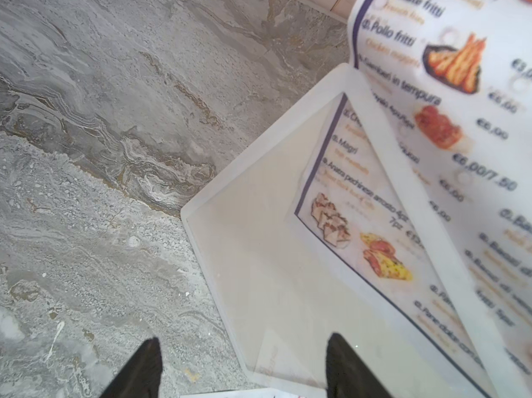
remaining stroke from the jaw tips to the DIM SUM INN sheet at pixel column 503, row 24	1.5 in
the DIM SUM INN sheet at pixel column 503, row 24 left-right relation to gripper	right
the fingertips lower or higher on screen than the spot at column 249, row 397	higher
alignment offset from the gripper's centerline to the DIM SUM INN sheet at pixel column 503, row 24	3.2 in to the right / 3.6 in up
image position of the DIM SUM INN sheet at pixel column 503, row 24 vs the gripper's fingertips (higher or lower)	higher
